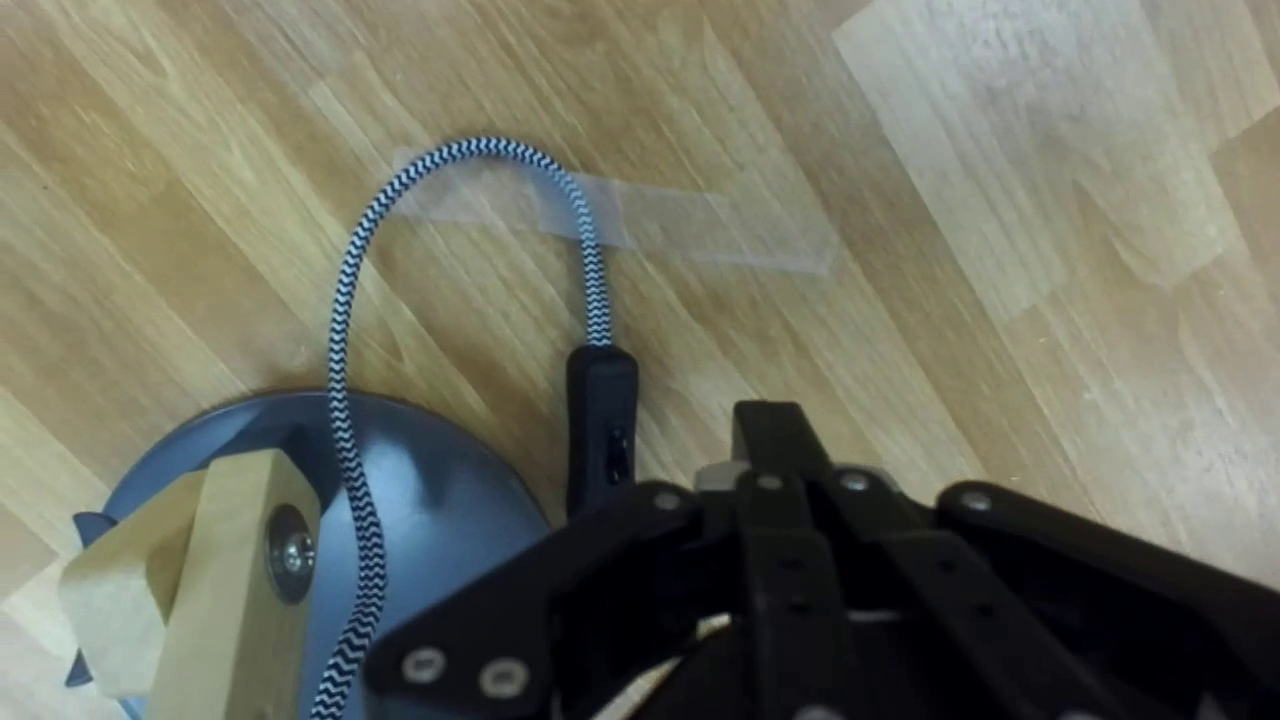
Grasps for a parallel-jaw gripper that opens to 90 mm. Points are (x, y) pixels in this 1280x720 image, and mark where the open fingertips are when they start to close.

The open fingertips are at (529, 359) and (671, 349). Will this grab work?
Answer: Yes

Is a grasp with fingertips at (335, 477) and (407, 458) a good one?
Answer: Yes

